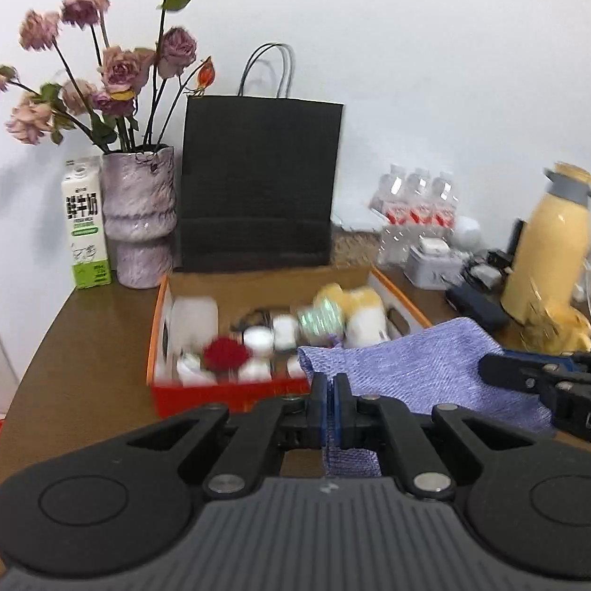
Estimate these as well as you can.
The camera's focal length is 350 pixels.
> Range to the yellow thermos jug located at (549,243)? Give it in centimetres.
about 53.3 cm
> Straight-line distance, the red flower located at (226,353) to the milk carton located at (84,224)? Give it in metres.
about 0.366 m
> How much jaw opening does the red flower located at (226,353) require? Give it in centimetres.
about 5.3 cm
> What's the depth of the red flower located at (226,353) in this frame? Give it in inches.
about 15.8 in
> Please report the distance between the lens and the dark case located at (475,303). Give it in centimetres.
about 60.0 cm
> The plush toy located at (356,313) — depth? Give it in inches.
about 19.1 in
